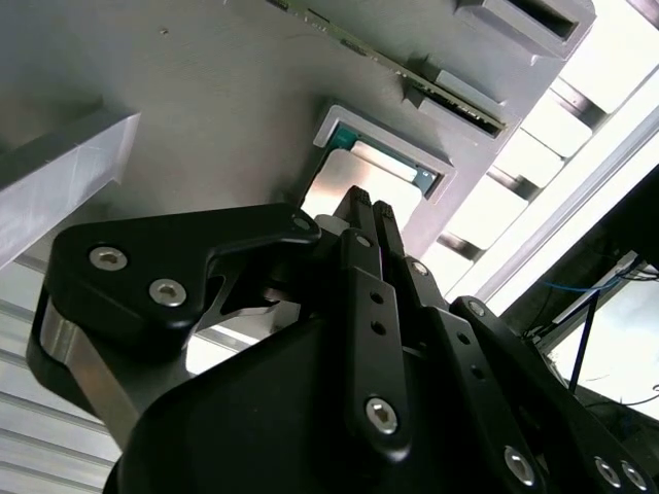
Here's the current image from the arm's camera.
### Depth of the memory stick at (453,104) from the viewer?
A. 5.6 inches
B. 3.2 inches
A. 5.6 inches

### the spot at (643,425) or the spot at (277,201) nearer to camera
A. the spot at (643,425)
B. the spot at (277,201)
B. the spot at (277,201)

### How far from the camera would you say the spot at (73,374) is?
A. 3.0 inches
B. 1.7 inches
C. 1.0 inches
A. 3.0 inches

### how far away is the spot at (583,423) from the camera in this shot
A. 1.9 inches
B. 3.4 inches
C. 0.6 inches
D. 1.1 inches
B. 3.4 inches

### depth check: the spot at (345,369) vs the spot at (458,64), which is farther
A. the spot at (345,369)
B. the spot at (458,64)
B. the spot at (458,64)

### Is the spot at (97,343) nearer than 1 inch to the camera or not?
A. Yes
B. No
B. No

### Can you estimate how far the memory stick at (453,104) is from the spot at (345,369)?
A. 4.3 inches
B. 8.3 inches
A. 4.3 inches

